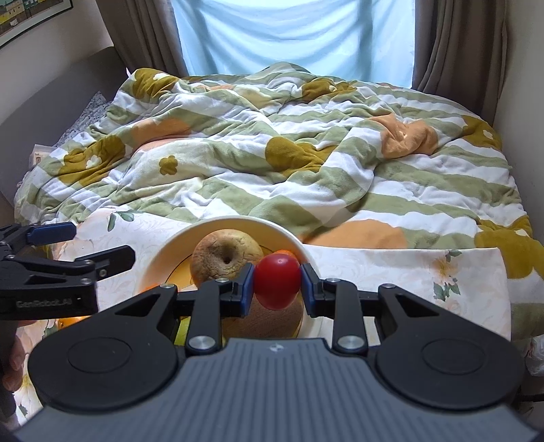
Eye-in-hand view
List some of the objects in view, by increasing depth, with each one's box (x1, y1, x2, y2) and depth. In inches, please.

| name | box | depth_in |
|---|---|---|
| brown round fruit | [222, 296, 303, 339] | 7.5 |
| brown round fruit | [190, 229, 264, 287] | 8.5 |
| round bowl | [136, 216, 322, 338] | 10.6 |
| striped floral blanket | [15, 63, 544, 339] | 21.6 |
| blue sheer curtain | [172, 0, 415, 87] | 38.6 |
| brown curtain | [97, 0, 187, 77] | 39.5 |
| patterned pillow | [53, 91, 111, 149] | 39.9 |

